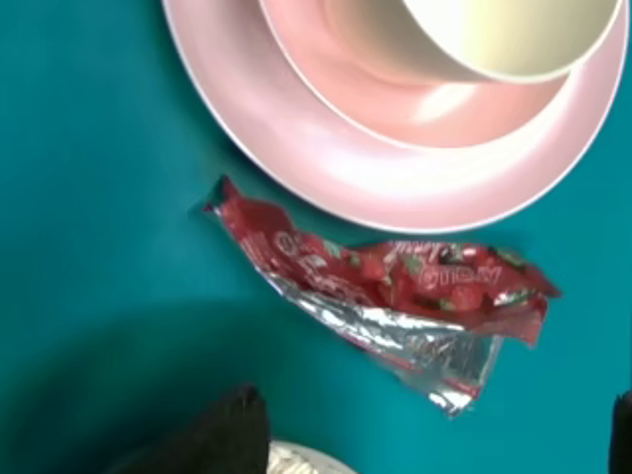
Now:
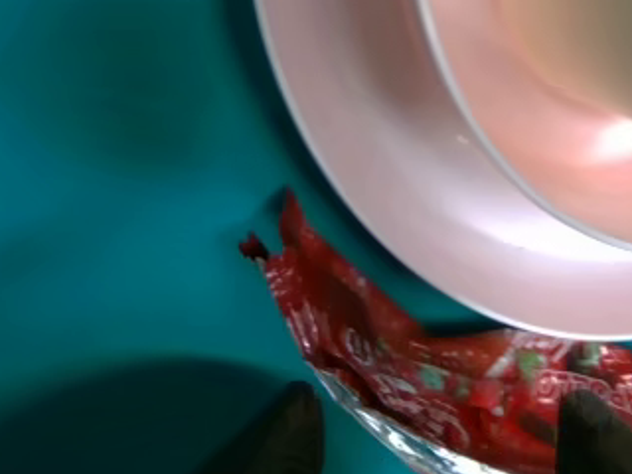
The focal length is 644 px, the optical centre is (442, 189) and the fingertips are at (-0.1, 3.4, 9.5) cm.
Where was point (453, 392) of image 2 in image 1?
[350, 263]
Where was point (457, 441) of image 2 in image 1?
[365, 303]
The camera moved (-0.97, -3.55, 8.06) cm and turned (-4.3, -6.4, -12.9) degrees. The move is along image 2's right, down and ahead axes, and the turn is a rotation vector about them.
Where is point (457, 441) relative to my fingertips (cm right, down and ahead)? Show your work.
Same point in image 1: (365, 303)
Lens distortion: small
Corrected for the turn = (365, 303) rotated by (4.3, 6.4, 12.9) degrees = (419, 242)
Parallax in y = 242 - 441 = -199 px
Pixels from centre = 242 - 189 = 53 px
Depth = (focal length * move down - pixels from centre * move ahead) / parallax = (644 * (-3.55) - 53 * 8.06) / (-199) = (-2286.2 - 427.18) / (-199) = -2713.38 / (-199) = 13.6 cm
Right of the camera = (x - centre x) * depth / focal length = (457 - 442) * 13.6 / 644 = 0.3 cm
Down from the camera = (y - centre y) * depth / focal length = (441 - 189) * 13.6 / 644 = 5.3 cm
Offset = (right, down, depth) - fingertips = (0.3, 5.3, 13.6) - (-0.1, 3.4, 9.5) = (0.4, 1.9, 4.1) cm
Is that point where the fingertips would close? no
